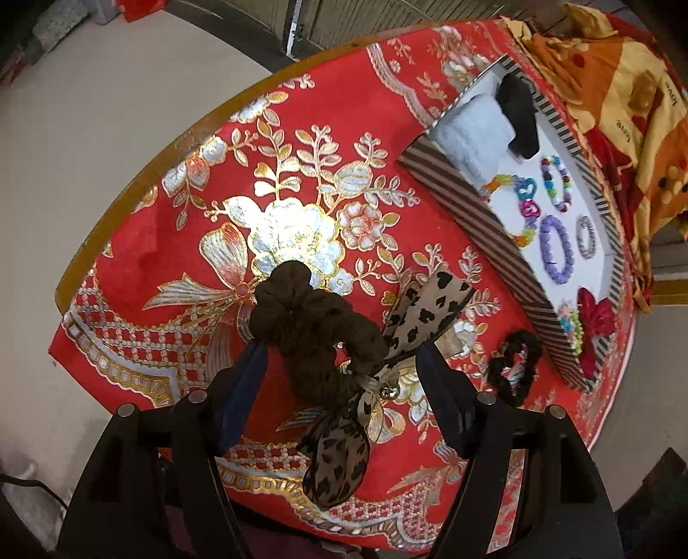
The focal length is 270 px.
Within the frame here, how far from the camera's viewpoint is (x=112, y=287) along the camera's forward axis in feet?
0.354

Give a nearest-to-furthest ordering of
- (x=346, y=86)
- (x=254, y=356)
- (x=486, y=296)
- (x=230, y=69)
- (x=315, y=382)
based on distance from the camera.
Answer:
1. (x=254, y=356)
2. (x=315, y=382)
3. (x=346, y=86)
4. (x=486, y=296)
5. (x=230, y=69)

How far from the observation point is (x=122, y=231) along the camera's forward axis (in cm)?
10.7

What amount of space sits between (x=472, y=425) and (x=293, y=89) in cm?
18.8

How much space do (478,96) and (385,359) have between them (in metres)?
0.187

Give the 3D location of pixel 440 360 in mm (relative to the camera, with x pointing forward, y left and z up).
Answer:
(95, -39, -31)

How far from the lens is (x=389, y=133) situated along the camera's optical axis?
0.159 metres

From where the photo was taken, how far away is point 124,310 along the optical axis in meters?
0.113

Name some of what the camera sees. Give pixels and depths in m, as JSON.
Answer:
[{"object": "leopard bow scrunchie", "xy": [318, 339], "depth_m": 0.122}]

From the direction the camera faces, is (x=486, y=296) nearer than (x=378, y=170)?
No

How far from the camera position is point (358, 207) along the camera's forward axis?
0.151 metres

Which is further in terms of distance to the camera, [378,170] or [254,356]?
[378,170]

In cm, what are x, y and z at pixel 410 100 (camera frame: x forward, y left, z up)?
(16.4, -5.3, 13.8)

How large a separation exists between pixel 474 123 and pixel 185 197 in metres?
0.175

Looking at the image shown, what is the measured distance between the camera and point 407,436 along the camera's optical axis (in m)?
0.156

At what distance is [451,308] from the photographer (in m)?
0.123

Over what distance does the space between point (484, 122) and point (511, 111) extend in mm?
66

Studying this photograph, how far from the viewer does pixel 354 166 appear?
0.151m
